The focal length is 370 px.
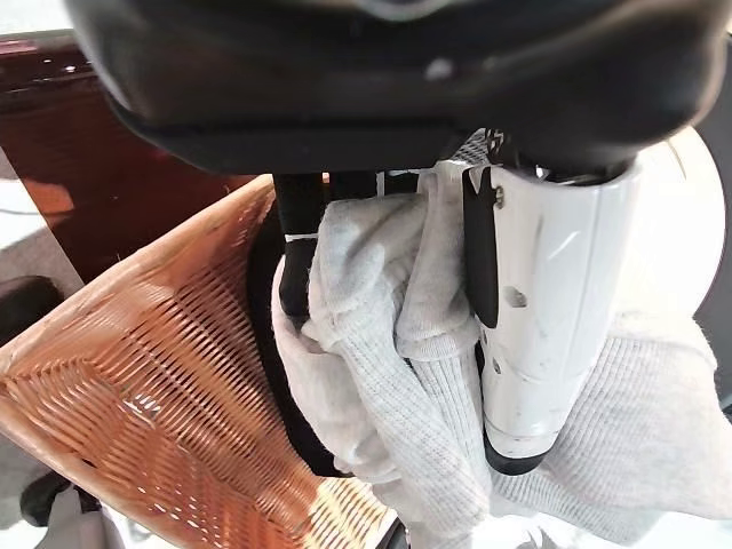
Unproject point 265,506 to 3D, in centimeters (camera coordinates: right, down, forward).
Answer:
(-9.4, 20.7, 32.2)

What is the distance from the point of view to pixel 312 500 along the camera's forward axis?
1.140ft

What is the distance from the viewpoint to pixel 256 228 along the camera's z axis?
27.2cm

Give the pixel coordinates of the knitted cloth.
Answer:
(389,344)

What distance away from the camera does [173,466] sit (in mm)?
259

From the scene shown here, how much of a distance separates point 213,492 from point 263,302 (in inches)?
5.89

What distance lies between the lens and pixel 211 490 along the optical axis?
0.28 m

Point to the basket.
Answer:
(150, 379)

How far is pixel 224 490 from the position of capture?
293 mm

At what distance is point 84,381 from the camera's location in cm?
22.6

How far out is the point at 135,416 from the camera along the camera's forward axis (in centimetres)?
25.1

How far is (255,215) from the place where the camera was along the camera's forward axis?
0.26m

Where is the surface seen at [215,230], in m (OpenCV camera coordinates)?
(-0.097, -0.023, 0.226)
